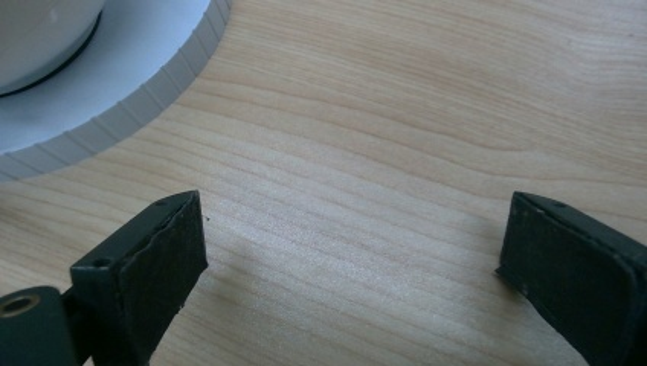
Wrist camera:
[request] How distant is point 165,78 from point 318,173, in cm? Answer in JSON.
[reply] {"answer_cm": 6.9}
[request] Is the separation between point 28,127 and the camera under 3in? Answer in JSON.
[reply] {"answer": false}
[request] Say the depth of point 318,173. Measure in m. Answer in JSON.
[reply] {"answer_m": 0.116}
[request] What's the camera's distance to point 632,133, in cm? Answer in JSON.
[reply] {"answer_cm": 11.2}
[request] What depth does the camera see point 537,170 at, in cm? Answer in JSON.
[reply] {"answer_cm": 10.9}
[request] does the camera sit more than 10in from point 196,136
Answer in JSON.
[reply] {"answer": false}
